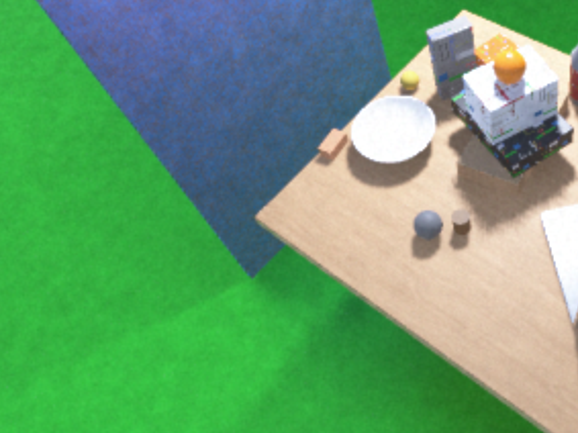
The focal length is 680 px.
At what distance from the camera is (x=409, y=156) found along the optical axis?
136.5 centimetres

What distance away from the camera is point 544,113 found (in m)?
1.247

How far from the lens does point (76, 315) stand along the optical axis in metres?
2.315

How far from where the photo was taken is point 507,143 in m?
1.260

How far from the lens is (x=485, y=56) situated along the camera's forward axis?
1.474m

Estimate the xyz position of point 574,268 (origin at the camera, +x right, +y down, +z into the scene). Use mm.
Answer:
(512, 94, 1166)

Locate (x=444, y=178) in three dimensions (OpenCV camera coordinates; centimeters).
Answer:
(31.7, -7.8, 136.9)

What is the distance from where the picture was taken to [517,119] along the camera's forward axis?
4.049 feet

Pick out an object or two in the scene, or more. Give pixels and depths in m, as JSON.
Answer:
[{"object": "bowl", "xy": [393, 129], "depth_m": 1.471}, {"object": "box", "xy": [511, 101], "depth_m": 1.189}]

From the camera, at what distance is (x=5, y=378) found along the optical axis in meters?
2.266

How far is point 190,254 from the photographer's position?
231.1 cm
